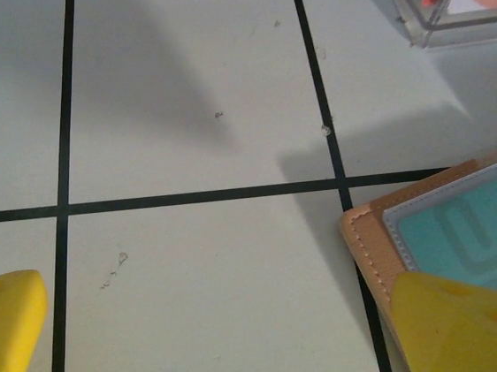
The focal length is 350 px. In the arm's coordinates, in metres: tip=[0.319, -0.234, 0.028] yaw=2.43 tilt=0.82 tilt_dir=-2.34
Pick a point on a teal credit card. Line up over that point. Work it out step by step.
Teal credit card: at (442, 231)
Where the gripper would land: (212, 289)
Error right in the image ~ 0.076 m
Error up in the image ~ 0.018 m
Image right, in the arm's axes = (cos(yaw), sin(yaw)) = (cos(2.43), sin(2.43)) = (-0.757, 0.653)
Image up, in the arm's axes = (-sin(yaw), cos(yaw)) = (-0.653, -0.757)
Move = error right * image right + error up * image up = 0.076 * (-0.757, 0.653) + 0.018 * (-0.653, -0.757) = (-0.069, 0.036) m
Goal = tip + move = (0.319, -0.234) + (-0.069, 0.036) = (0.250, -0.198) m
Length of the move = sqrt((-0.069)**2 + 0.036**2) = 0.078 m
Lined up before the move (within 0.02 m)? 0.078 >= 0.02, so no
